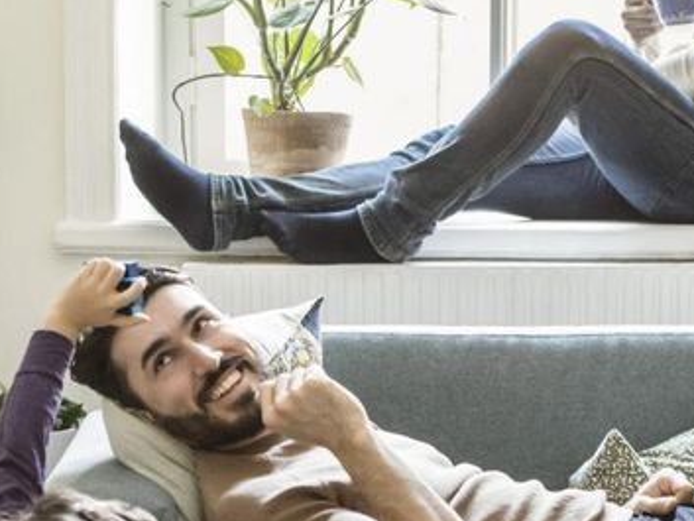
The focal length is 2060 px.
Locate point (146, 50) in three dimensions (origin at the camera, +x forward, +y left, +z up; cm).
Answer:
(418, 40, 42)

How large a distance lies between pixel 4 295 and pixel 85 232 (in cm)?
20

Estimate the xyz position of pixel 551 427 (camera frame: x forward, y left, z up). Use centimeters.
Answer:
(313, -31, -26)

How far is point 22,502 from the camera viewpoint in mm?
2254

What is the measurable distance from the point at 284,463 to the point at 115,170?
1.38 meters

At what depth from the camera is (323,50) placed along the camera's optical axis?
4025mm

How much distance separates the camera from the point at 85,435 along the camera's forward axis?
3000 mm

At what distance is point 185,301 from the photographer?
2677mm

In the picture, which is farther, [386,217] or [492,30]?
[492,30]

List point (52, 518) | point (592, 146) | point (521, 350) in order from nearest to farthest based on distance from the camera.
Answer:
1. point (52, 518)
2. point (521, 350)
3. point (592, 146)

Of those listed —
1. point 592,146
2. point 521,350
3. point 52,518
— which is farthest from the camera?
point 592,146

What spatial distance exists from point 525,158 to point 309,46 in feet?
1.97

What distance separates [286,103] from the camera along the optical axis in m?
4.01

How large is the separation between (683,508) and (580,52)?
108 centimetres

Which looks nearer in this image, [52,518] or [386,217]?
[52,518]

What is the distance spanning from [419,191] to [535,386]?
1.90 ft

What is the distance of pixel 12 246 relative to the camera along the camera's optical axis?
3939 mm

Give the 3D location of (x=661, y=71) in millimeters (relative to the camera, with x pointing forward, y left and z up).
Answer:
(3796, -582, 350)

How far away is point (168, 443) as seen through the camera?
8.79ft

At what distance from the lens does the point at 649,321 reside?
3.84m

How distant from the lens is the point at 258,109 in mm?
4016

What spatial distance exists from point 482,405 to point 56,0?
131 cm

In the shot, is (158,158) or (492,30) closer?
(158,158)
